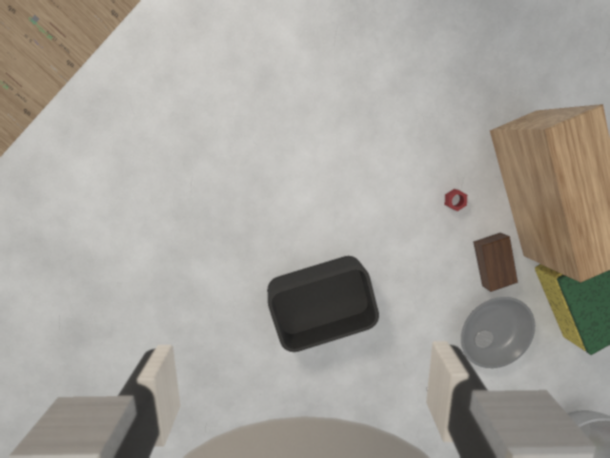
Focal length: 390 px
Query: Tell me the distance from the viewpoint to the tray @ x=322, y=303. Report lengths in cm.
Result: Approximately 40.6 cm.
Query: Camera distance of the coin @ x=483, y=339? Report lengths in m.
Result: Approximately 0.433 m.
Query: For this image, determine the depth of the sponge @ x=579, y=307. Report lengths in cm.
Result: Approximately 39.7 cm.
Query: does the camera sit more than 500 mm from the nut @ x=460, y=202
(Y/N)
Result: N.
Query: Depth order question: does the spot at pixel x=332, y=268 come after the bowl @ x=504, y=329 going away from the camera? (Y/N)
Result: N.
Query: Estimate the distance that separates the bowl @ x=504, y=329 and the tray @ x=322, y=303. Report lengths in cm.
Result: Approximately 21.0 cm.
